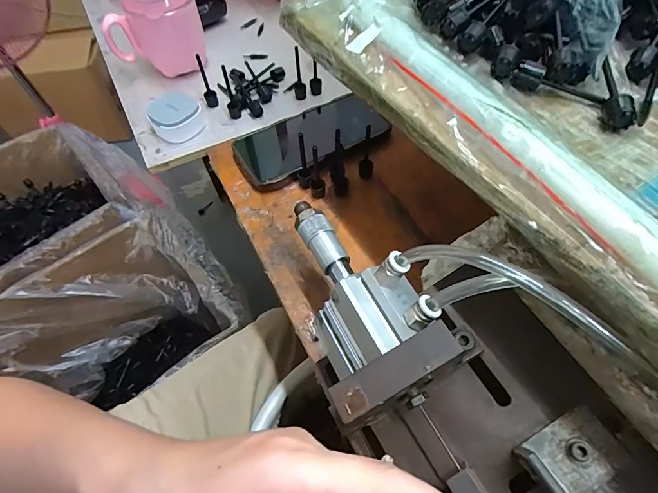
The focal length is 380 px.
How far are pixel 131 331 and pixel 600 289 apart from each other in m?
0.862

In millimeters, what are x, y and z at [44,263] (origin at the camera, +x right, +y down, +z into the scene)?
(-500, 30, 674)

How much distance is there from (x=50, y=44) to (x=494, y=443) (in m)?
1.523

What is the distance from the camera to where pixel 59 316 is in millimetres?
692

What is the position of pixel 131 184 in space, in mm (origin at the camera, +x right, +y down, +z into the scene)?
(-492, -154, 949)

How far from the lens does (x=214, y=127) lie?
17.71 inches

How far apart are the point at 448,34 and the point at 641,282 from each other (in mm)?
189

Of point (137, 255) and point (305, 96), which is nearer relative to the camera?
point (305, 96)

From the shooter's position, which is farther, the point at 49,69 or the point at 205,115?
the point at 49,69

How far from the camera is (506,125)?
0.200 metres

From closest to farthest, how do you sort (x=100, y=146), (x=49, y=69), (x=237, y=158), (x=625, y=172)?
(x=625, y=172)
(x=237, y=158)
(x=100, y=146)
(x=49, y=69)

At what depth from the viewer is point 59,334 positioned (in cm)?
71.4

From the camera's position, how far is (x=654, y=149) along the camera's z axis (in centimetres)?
21.0

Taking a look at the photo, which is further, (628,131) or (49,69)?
(49,69)

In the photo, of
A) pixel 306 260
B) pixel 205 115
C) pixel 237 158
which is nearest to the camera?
pixel 306 260

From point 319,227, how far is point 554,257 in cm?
15.0

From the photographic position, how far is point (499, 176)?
0.650 feet

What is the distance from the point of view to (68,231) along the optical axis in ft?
2.274

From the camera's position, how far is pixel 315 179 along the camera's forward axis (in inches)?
14.70

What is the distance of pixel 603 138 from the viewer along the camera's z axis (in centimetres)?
21.7

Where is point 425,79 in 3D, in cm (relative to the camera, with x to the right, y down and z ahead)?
(6.0, -10.4, 23.5)

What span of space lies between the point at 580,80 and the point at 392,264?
16.5cm

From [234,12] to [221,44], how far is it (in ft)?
0.279
